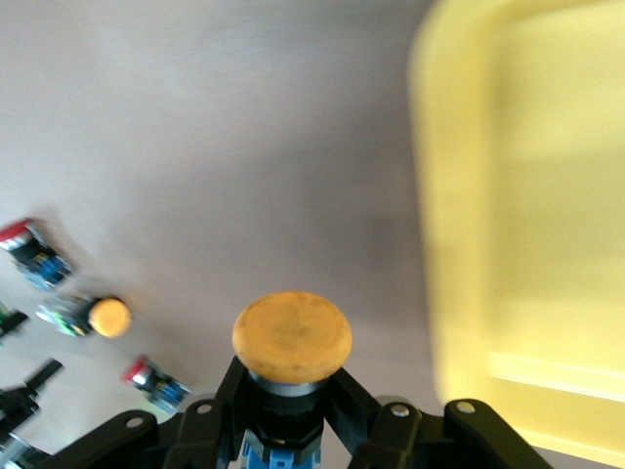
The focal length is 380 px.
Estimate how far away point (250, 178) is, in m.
0.246
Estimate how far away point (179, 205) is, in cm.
28.9
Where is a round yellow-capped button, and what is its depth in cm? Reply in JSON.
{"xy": [291, 336], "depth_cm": 12.0}
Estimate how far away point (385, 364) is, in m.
0.295
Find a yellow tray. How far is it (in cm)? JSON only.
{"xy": [518, 82], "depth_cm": 15.9}
